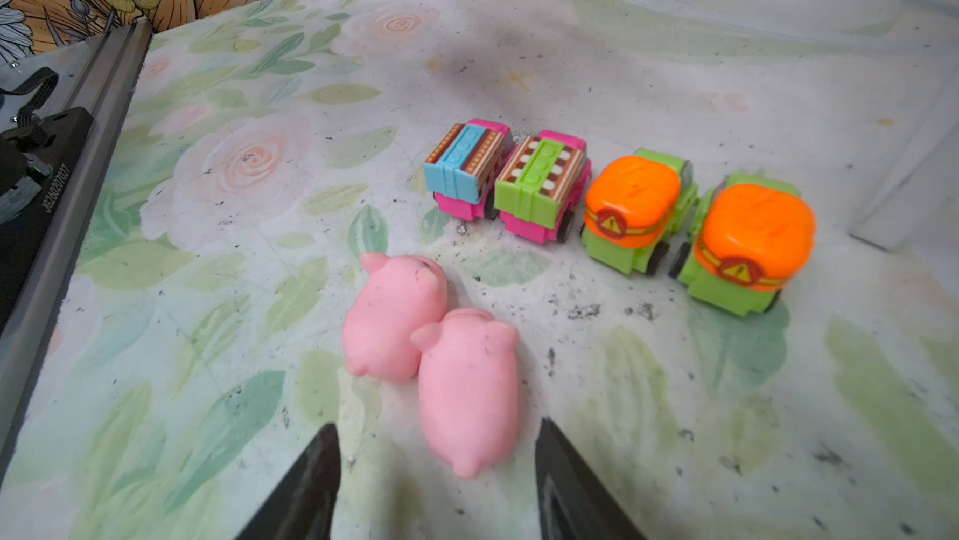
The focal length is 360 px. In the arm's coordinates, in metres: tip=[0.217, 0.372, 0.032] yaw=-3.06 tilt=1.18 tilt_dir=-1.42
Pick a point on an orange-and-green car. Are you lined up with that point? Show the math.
Orange-and-green car: pixel (750, 235)
Where the gripper would land, going straight down: (435, 446)
Error right in the picture ≈ 0.094 m
Error up in the picture ≈ 0.044 m
Picture right, in the arm's axes = (cos(yaw), sin(yaw)) = (cos(-3.06), sin(-3.06)) = (-0.997, -0.082)
Picture up, in the arm's axes = (-sin(yaw), cos(yaw)) = (0.082, -0.997)
Move = error right × picture right + error up × picture up = 0.094 × (-0.997, -0.082) + 0.044 × (0.082, -0.997) = (-0.090, -0.052) m
New position = tip + move = (0.217, 0.372) + (-0.090, -0.052) = (0.127, 0.320) m
Length of the move = √((-0.090)² + (-0.052)²) = 0.104 m
Lined up (within 0.02 m)? 0.104 ≥ 0.02, so no
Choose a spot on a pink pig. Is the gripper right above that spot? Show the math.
Pink pig: pixel (467, 368)
Where the gripper would land, going straight down: (435, 446)
Error right in the picture ≈ 0.009 m
Error up in the picture ≈ 0.017 m
Picture right, in the arm's axes = (cos(yaw), sin(yaw)) = (cos(-3.06), sin(-3.06)) = (-0.997, -0.082)
Picture up, in the arm's axes = (-sin(yaw), cos(yaw)) = (0.082, -0.997)
Move = error right × picture right + error up × picture up = 0.009 × (-0.997, -0.082) + 0.017 × (0.082, -0.997) = (-0.008, -0.018) m
New position = tip + move = (0.217, 0.372) + (-0.008, -0.018) = (0.209, 0.354) m
Length of the move = √((-0.008)² + (-0.018)²) = 0.01970 m
Lined up (within 0.02 m)? 0.01970 < 0.02, so yes
